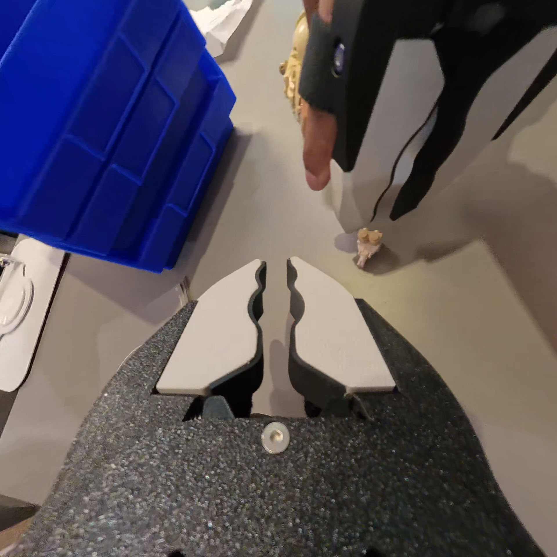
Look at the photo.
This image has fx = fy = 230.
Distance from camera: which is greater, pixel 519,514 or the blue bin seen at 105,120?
The blue bin seen at 105,120

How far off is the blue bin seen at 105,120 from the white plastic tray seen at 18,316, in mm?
353 millimetres

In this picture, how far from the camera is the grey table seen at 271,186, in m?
0.234 metres

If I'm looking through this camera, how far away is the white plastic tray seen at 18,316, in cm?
33.5 centimetres

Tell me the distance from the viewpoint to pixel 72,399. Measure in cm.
26.1 centimetres

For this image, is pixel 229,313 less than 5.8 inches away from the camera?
Yes

